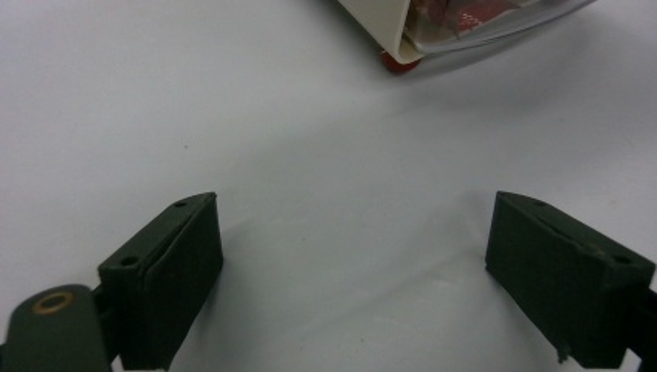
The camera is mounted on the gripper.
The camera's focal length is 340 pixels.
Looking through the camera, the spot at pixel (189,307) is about 7 cm away.
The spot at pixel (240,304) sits 10 cm from the camera.
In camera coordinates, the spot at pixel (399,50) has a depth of 11 cm.
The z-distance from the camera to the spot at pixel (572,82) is 14 cm.
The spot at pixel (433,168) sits 12 cm from the camera.
